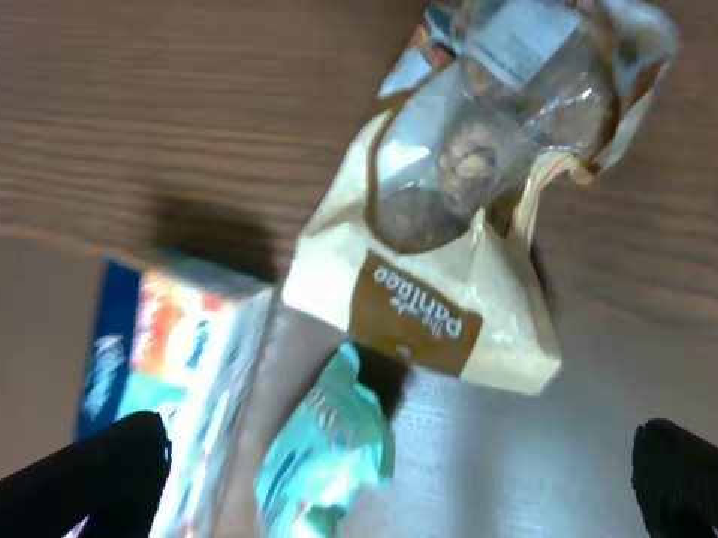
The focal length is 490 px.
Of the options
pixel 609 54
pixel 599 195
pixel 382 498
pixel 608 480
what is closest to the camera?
pixel 609 54

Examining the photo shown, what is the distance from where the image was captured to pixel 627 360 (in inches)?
9.97

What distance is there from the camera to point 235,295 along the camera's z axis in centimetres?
25.3

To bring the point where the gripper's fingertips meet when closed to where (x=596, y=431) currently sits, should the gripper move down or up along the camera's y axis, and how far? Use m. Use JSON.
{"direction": "down", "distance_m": 0.058}

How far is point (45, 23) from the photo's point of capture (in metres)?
0.29

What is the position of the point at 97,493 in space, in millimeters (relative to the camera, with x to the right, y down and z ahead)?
(-41, 36, 80)

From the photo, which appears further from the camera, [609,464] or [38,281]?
[38,281]

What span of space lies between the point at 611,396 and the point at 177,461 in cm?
23.7

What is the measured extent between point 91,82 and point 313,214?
15.2cm

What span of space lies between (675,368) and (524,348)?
95 millimetres

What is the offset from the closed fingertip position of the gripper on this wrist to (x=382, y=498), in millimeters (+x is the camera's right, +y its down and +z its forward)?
(8, 110, 208)

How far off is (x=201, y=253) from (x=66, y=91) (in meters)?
0.12

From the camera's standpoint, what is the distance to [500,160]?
21.9 cm

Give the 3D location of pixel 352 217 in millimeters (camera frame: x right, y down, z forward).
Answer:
(-3, -27, 254)

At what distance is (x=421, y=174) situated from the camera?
0.23m

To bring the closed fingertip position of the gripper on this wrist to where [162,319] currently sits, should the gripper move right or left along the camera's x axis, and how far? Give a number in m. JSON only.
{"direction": "left", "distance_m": 0.104}

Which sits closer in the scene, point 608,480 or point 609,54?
point 609,54

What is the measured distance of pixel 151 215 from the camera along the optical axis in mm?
302

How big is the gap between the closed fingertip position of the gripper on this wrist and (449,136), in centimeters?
15.9

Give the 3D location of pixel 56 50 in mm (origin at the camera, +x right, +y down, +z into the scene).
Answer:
(-175, -128, 296)

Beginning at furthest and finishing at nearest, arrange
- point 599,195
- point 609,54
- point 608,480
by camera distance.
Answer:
point 608,480 → point 599,195 → point 609,54

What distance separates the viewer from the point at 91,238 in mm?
314

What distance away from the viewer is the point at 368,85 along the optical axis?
0.26 meters

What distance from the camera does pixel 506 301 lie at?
8.54 inches

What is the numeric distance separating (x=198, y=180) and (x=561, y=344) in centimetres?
22.7

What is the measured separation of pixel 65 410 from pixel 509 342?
30.0cm

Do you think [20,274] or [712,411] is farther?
[20,274]
